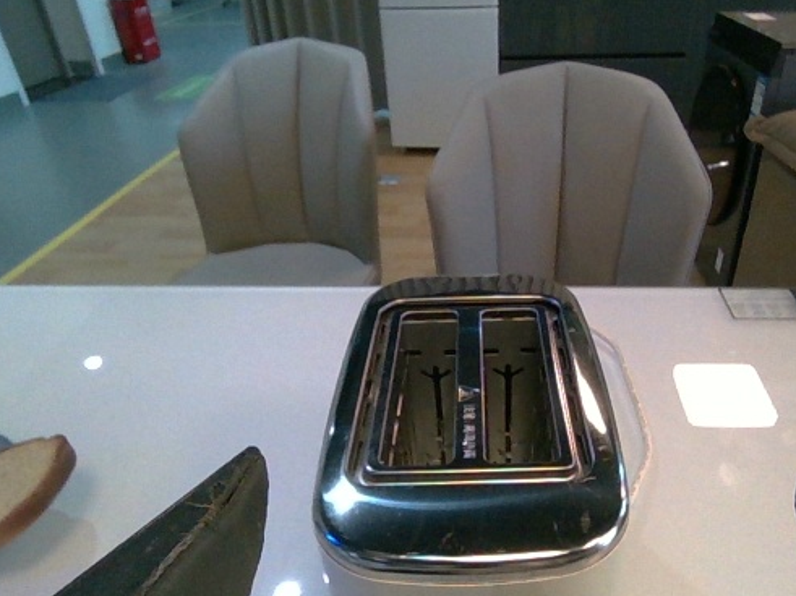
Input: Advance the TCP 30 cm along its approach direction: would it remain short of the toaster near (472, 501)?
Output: Nope
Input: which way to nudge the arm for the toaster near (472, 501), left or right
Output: Left
